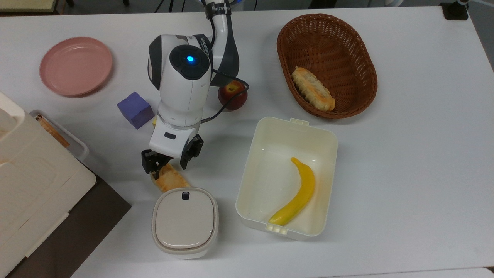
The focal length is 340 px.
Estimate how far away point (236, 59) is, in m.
0.691
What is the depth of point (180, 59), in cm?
57.6
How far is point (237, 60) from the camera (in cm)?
69.6
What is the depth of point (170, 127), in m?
0.659
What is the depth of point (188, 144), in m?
0.728
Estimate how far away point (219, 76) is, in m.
0.690
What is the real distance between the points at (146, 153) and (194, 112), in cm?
17.6
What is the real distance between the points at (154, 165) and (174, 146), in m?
0.167
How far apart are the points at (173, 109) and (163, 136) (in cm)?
6.4
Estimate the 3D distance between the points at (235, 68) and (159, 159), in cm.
27.3
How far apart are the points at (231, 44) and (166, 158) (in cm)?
28.6
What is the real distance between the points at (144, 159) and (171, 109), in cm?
18.6
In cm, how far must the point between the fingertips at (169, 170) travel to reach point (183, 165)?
3.8
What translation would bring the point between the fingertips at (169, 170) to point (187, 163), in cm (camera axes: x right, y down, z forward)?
4.3, -1.7, 0.9
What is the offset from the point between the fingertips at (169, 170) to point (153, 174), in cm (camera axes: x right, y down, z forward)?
-2.7, 0.5, -4.2
